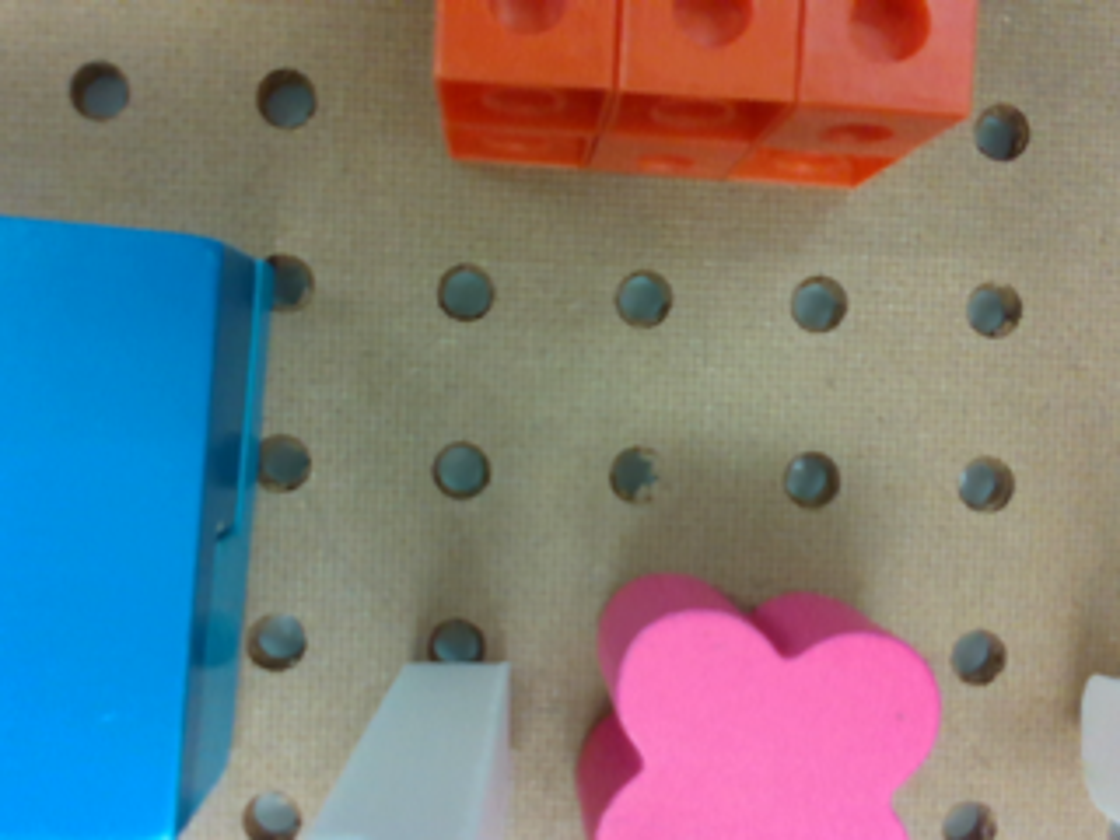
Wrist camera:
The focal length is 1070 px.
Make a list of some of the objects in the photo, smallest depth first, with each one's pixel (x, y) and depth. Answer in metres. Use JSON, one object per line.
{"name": "orange plastic cube block", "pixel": [505, 64], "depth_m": 0.110}
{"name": "orange plastic cube block", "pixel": [698, 82], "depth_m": 0.111}
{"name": "orange plastic cube block", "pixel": [880, 78], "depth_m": 0.112}
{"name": "blue box", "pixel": [134, 365], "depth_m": 0.117}
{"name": "pink flower-shaped block", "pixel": [799, 715], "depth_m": 0.126}
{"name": "orange plastic cube block", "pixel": [467, 145], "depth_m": 0.140}
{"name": "orange plastic cube block", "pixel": [768, 162], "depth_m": 0.141}

